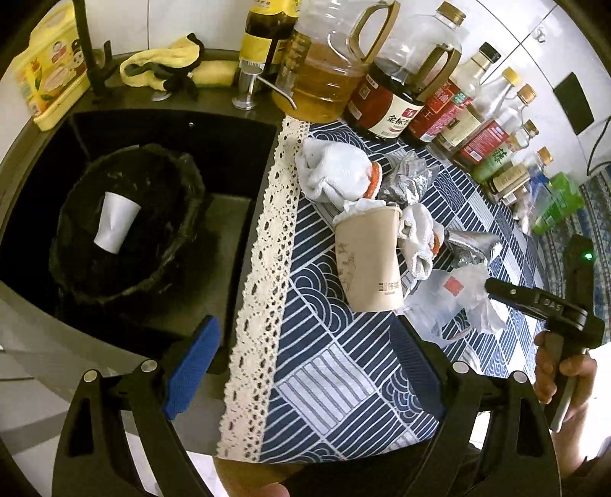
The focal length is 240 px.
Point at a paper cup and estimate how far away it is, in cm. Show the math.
Location: (366, 239)
Endpoints: (367, 211), (370, 311)
Size in pixels = √((370 - 367)² + (311 - 211)²) = 100 px
Physical size ≈ 8.7 cm
Depth = focal length · physical size / size in pixels = 240 · 8.7 / 100 = 20.9 cm
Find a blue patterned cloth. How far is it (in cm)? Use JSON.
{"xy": [342, 399], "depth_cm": 19.6}
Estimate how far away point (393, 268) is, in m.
0.184
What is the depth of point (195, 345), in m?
0.086
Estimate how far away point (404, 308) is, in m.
0.247
